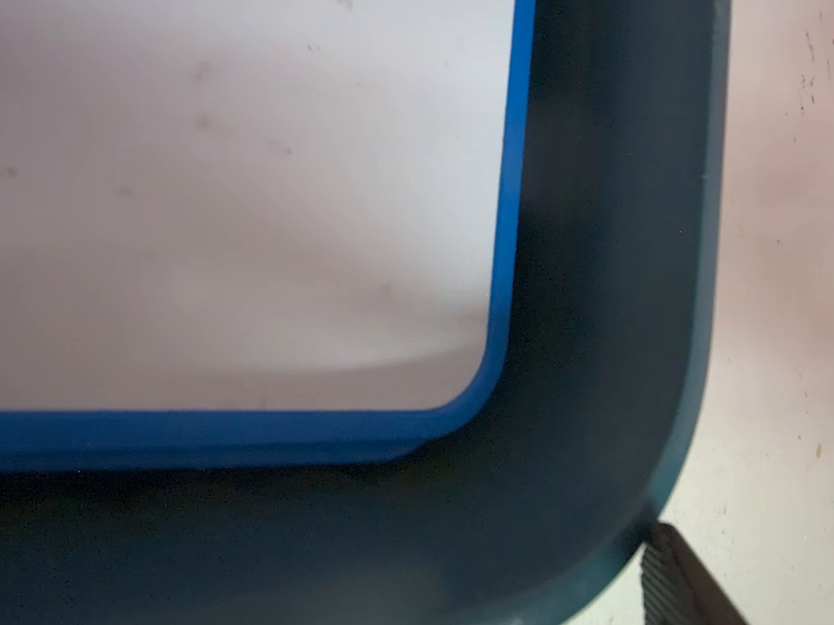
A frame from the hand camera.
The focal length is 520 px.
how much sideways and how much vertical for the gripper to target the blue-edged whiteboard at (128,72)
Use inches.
2.7 to the left / 3.0 up
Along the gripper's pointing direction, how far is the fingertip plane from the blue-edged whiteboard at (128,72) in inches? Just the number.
1.9
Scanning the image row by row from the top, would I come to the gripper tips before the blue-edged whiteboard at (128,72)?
no
